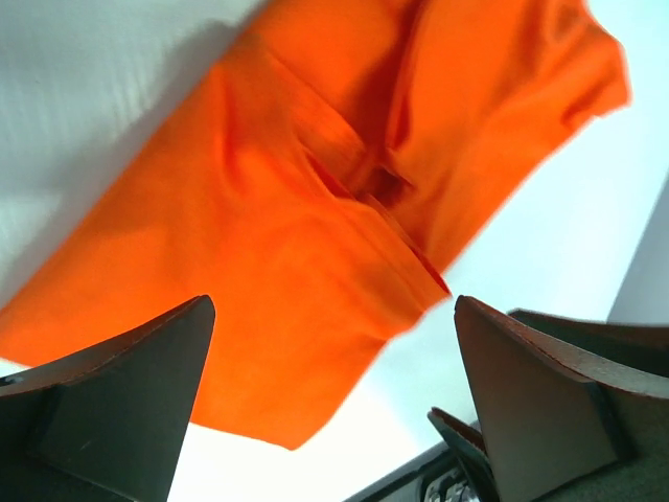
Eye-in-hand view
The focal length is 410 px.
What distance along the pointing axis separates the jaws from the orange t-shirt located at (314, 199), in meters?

Around 0.078 m

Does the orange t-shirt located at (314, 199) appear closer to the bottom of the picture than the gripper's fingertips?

No

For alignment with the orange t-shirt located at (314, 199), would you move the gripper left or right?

Left

